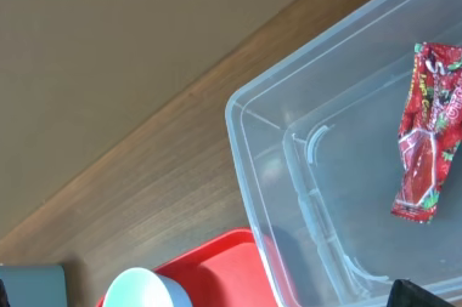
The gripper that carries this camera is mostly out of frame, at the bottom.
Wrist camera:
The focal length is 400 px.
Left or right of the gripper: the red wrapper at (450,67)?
right
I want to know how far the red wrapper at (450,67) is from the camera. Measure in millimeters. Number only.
295
